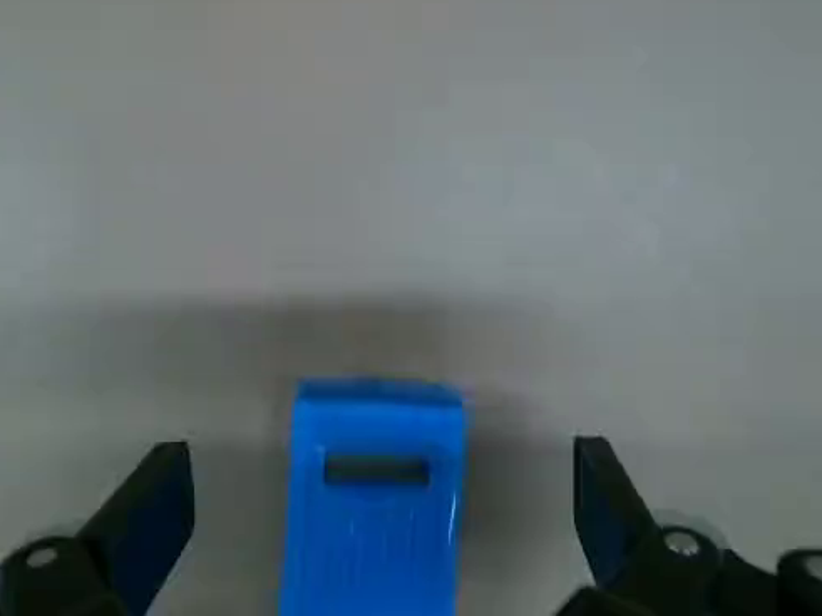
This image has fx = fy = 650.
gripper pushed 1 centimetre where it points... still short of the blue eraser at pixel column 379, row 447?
yes
